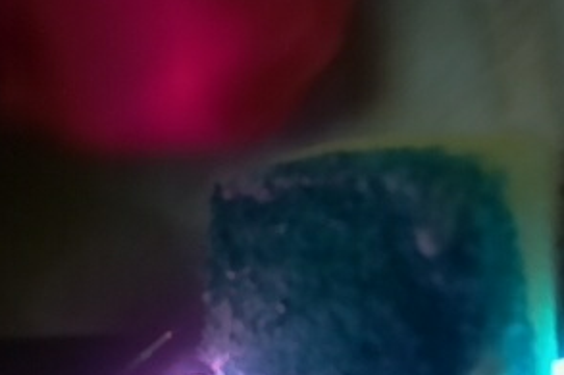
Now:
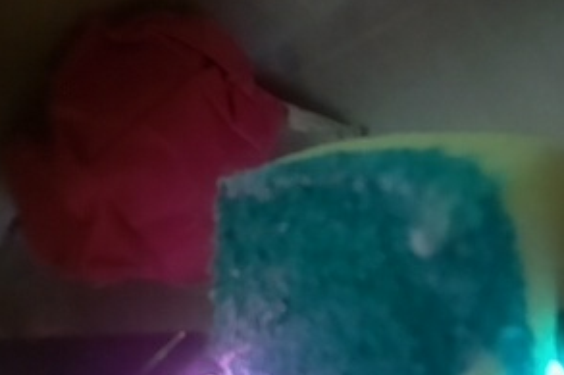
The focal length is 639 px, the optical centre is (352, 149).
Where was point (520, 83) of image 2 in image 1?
out of view
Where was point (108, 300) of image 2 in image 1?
out of view
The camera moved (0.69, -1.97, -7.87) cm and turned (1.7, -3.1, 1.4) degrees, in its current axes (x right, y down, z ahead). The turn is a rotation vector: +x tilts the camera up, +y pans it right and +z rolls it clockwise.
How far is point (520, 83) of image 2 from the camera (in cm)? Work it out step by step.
Same point in image 1: out of view, so can't triangulate
Depth ≈ 14.9 cm
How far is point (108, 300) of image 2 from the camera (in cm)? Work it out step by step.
Same point in image 1: out of view, so can't triangulate
Depth ≈ 17.0 cm
